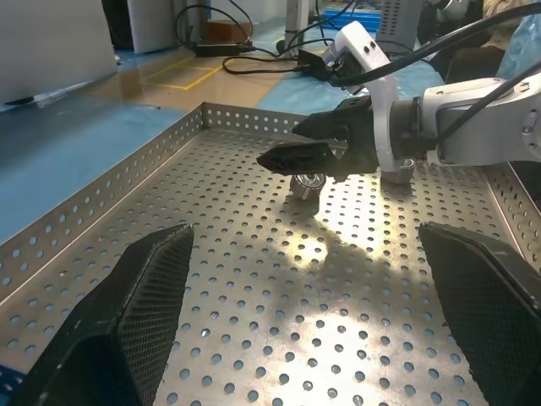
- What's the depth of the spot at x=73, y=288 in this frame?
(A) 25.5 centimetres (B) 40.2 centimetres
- A
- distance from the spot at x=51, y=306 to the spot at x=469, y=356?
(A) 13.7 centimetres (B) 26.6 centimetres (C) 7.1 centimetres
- B
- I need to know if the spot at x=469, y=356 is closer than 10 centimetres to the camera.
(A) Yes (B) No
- A
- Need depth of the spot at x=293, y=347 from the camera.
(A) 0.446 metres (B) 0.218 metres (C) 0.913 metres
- B
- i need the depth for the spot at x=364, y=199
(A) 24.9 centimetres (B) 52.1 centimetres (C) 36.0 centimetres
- C
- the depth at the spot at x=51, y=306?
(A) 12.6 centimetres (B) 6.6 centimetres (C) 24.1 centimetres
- C
